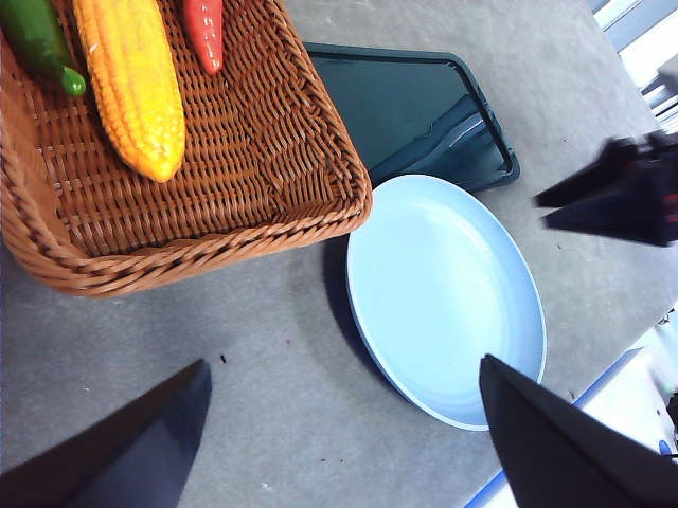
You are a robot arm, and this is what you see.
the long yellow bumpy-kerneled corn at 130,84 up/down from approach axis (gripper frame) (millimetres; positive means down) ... -66
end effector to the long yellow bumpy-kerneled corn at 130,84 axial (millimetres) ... 164
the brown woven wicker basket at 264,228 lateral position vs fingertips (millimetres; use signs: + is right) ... -44
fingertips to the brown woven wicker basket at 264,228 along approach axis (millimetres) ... 137
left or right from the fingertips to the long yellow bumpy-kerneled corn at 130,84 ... left
